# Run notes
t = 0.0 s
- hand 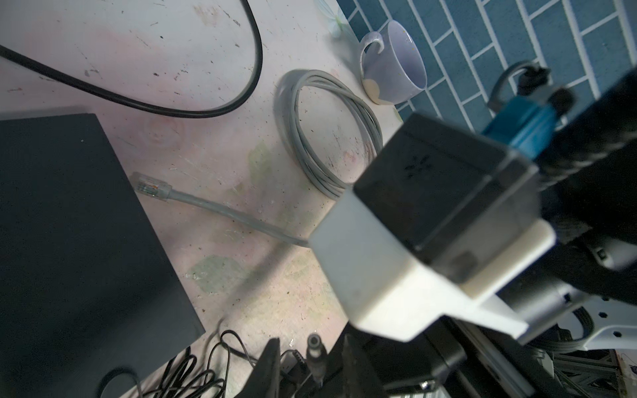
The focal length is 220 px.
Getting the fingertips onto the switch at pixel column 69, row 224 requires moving 141 millimeters to the left, 25 millimeters up and 57 millimeters forward.
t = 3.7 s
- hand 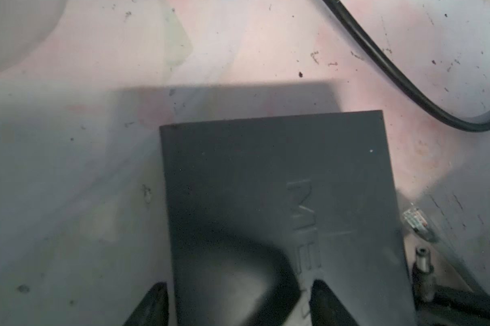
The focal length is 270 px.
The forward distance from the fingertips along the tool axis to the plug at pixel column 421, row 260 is 26 millimeters.
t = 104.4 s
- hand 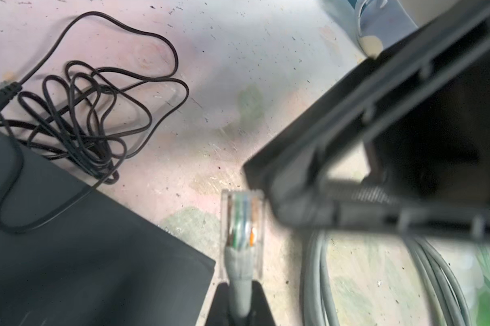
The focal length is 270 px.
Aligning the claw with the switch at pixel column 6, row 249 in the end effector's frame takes 86 millimeters to the left and 6 millimeters up.
